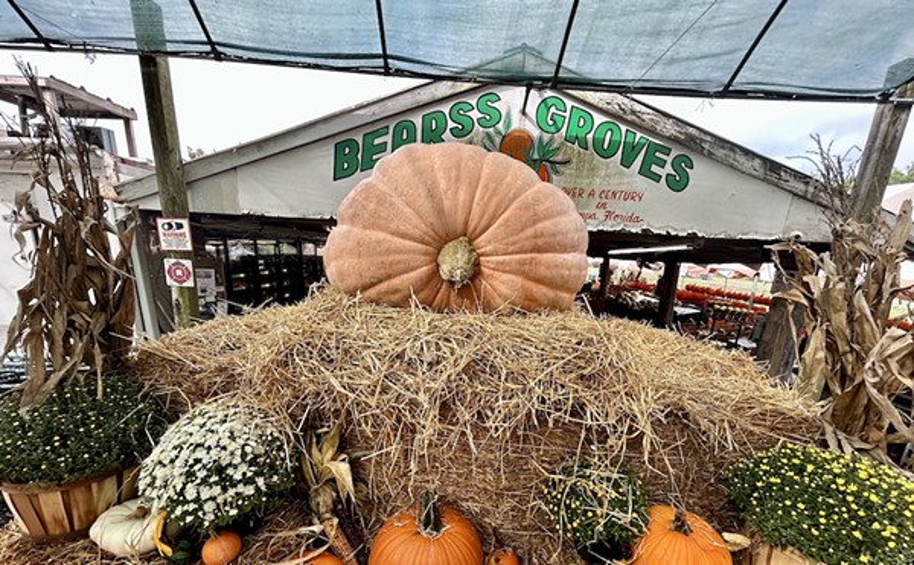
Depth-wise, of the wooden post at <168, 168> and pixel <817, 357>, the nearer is pixel <817, 357>.
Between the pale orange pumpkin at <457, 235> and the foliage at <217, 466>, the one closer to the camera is the foliage.
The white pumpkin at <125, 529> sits 1.37 m from the camera.
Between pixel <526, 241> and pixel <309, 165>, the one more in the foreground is pixel <526, 241>.
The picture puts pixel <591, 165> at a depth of 3.25 m.
